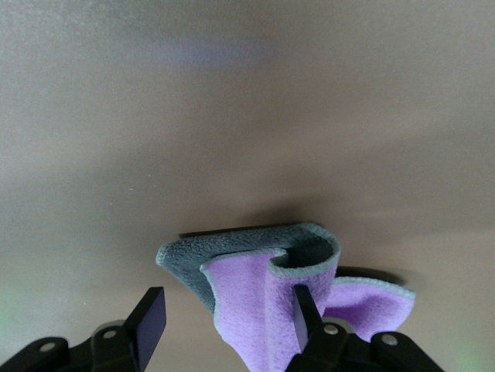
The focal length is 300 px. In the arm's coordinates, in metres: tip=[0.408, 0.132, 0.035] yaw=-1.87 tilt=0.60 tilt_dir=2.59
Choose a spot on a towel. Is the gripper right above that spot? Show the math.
Towel: at (243, 273)
Spot straight below the gripper: (237, 261)
Error right in the image ≈ 0.005 m
Error up in the image ≈ -0.008 m
Image right, in the arm's axes = (cos(yaw), sin(yaw)) = (cos(-1.87), sin(-1.87)) = (-0.295, -0.956)
Image up, in the arm's axes = (-sin(yaw), cos(yaw)) = (0.956, -0.295)
Move = error right × image right + error up × image up = 0.005 × (-0.295, -0.956) + (-0.008) × (0.956, -0.295) = (-0.009, -0.002) m
Goal = tip + move = (0.408, 0.132) + (-0.009, -0.002) = (0.399, 0.130) m
Distance to move = √((-0.009)² + (-0.002)²) = 0.009 m
Lined up (within 0.02 m)? 0.009 < 0.02, so yes
